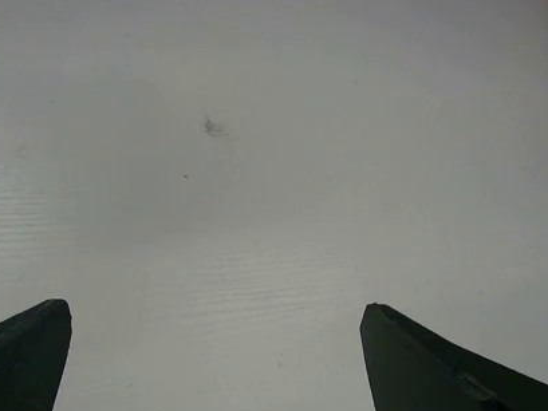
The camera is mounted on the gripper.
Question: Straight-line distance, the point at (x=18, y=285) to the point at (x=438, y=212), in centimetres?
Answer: About 34 cm

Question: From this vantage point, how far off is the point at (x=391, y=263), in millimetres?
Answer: About 428 mm

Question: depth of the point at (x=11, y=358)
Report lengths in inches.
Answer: About 4 in

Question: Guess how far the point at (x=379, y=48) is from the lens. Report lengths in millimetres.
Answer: About 476 mm

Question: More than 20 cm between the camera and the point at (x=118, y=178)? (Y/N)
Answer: Y

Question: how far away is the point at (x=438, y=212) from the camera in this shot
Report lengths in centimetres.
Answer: About 46 cm

